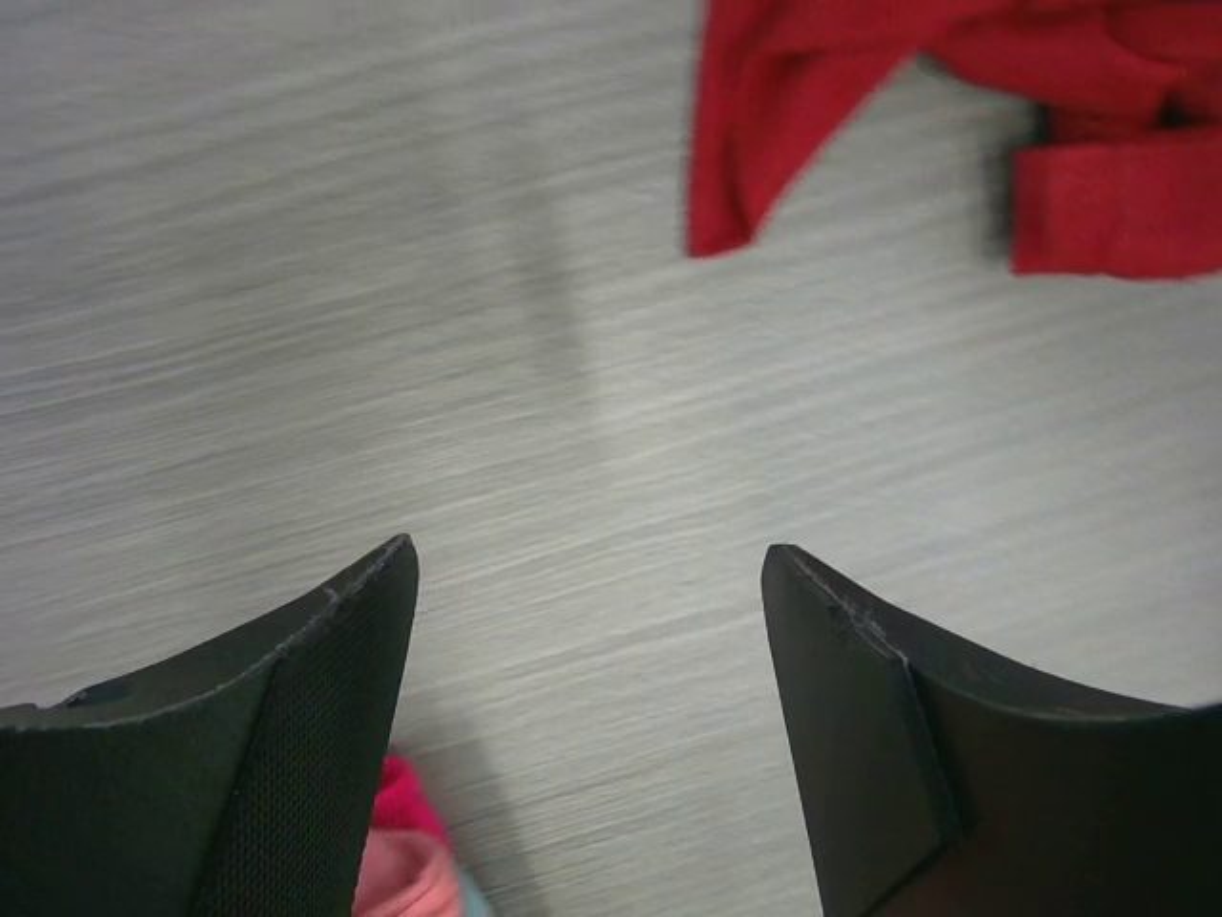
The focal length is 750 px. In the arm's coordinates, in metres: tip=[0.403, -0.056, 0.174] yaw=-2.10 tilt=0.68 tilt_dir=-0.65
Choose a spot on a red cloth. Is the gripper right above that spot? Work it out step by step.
Red cloth: pixel (1114, 199)
Spot straight below the gripper: (558, 430)
Error right in the image ≈ 0.203 m
Error up in the image ≈ 0.089 m
Image right, in the arm's axes = (cos(yaw), sin(yaw)) = (cos(-2.10), sin(-2.10)) = (-0.505, -0.863)
Image up, in the arm's axes = (-sin(yaw), cos(yaw)) = (0.863, -0.505)
Move = error right · image right + error up · image up = 0.203 · (-0.505, -0.863) + 0.089 · (0.863, -0.505) = (-0.026, -0.220) m
Goal = tip + move = (0.403, -0.056) + (-0.026, -0.220) = (0.377, -0.276) m
Length of the move = √((-0.026)² + (-0.220)²) = 0.222 m
Lined up (within 0.02 m)? 0.222 ≥ 0.02, so no
